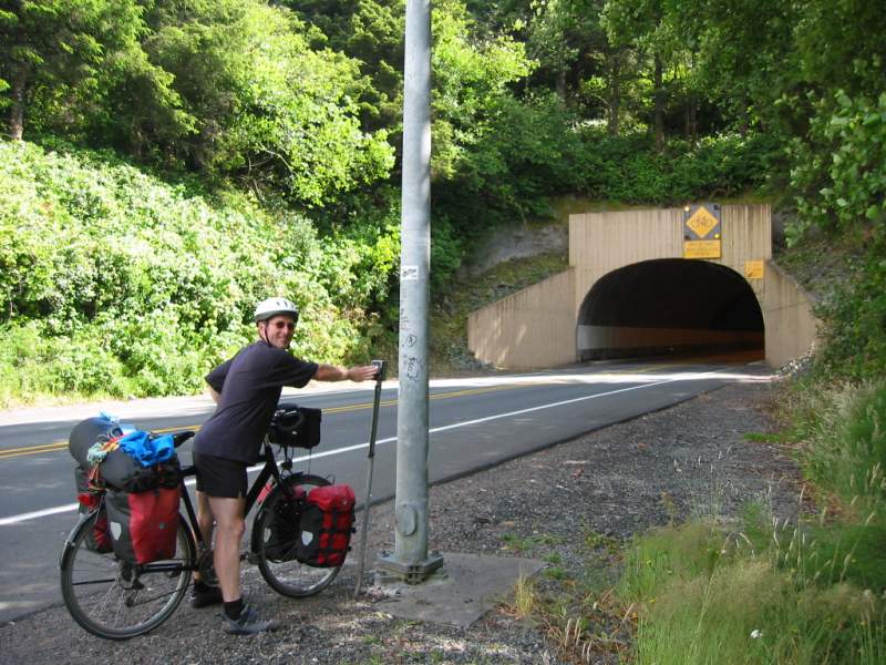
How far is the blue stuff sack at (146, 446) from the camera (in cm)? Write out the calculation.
Opposite edges: (118, 444), (175, 453)
True size: about 29.5 cm
Size in pixels = sqrt((175 - 118)^2 + (453 - 444)^2) = 58 px
Focal length: about 800 px
Distance from the camera = focal length * true size / size in pixels = 800 * 29.5 / 58 = 406.9 cm
